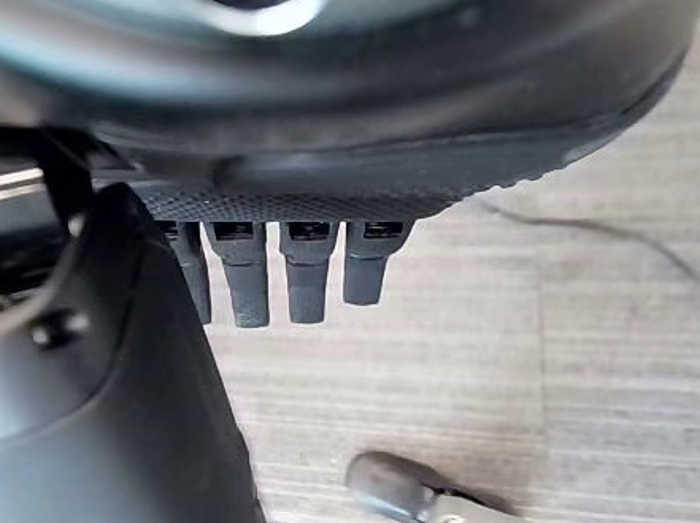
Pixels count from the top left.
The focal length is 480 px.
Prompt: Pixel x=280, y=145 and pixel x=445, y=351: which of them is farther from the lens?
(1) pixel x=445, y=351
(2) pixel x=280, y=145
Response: 1

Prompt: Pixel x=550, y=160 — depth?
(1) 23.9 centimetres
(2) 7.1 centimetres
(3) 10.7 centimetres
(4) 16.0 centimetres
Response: 2

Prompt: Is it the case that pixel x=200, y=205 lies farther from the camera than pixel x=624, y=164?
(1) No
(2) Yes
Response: 1

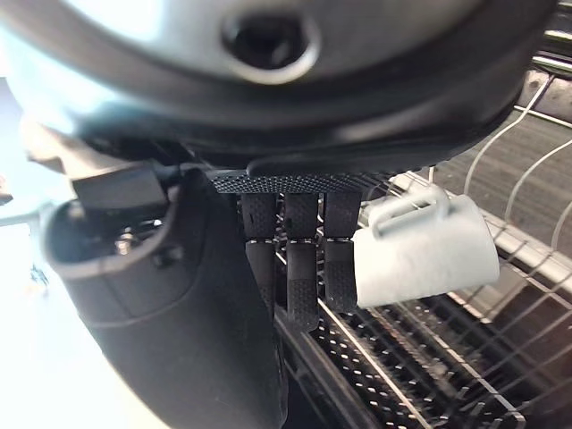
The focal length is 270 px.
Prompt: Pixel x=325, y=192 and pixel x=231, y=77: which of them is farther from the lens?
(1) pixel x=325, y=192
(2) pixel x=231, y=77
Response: 1

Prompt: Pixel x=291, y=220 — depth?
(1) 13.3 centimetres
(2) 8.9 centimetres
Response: 1

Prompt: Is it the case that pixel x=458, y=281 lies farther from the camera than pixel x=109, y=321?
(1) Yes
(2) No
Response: 1

